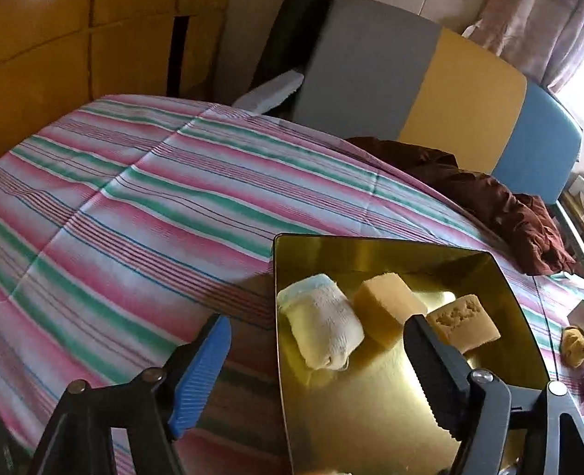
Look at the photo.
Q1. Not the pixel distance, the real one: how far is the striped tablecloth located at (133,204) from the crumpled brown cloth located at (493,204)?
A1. About 0.574 metres

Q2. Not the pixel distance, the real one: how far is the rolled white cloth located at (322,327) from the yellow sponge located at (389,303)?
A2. About 0.058 metres

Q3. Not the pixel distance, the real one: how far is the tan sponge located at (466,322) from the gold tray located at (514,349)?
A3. About 0.089 metres

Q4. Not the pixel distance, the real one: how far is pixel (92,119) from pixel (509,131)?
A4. About 1.208 metres

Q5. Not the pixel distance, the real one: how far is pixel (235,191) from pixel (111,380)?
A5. About 0.259 metres

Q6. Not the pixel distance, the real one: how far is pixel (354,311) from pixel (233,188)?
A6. About 0.222 metres

